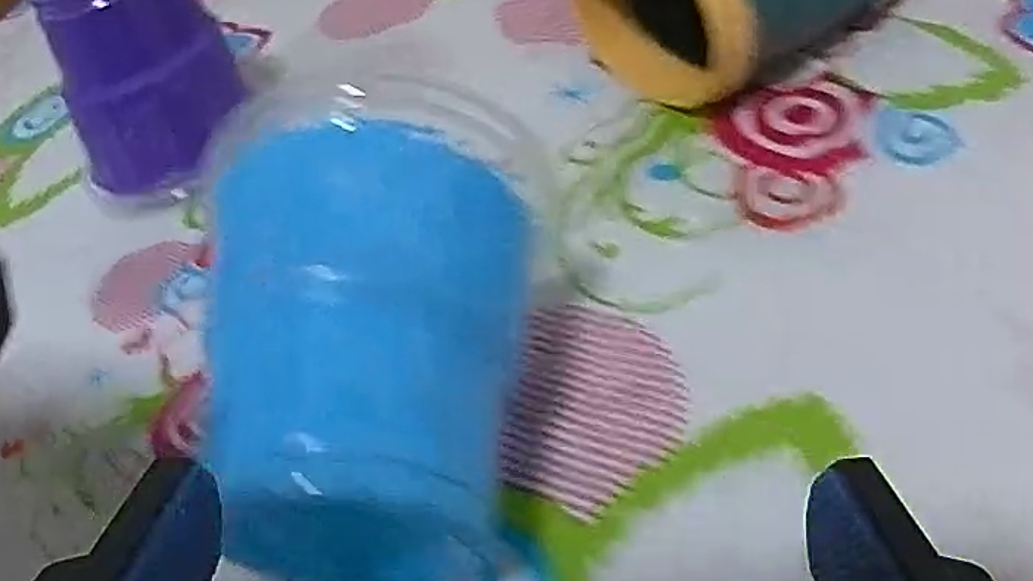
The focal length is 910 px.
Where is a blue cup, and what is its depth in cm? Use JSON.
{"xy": [375, 223], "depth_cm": 15.6}
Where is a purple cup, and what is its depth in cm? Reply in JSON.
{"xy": [146, 56], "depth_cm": 26.8}
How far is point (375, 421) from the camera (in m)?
0.14
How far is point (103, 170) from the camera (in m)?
0.29
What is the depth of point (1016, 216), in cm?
21.2
